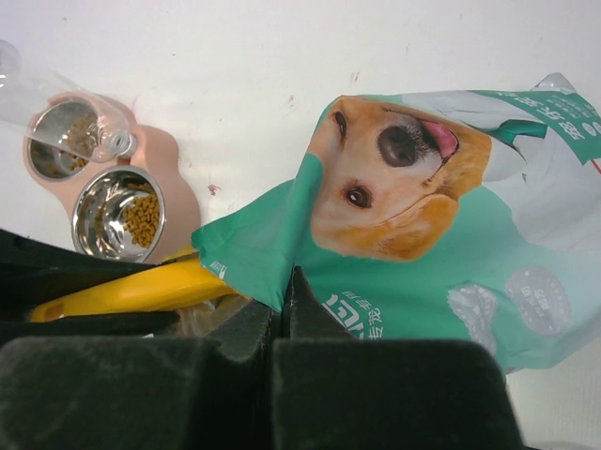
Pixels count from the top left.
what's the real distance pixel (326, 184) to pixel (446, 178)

They're about 0.076m apart.

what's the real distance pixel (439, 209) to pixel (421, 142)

They're about 0.039m apart.

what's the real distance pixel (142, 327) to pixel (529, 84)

They're about 0.444m apart.

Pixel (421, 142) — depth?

Roughly 0.204m from the viewpoint.

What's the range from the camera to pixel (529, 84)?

Depth: 0.400m.

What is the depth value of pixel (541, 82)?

About 0.392m from the camera.

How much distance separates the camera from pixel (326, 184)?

Somewhere near 0.173m.

